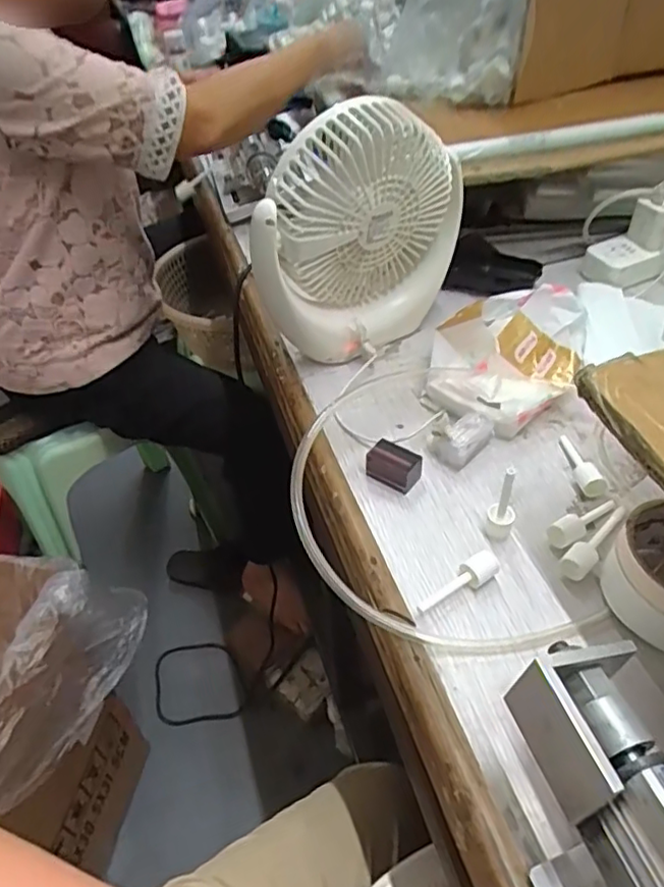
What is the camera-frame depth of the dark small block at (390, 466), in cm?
49.7
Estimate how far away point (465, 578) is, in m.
0.413
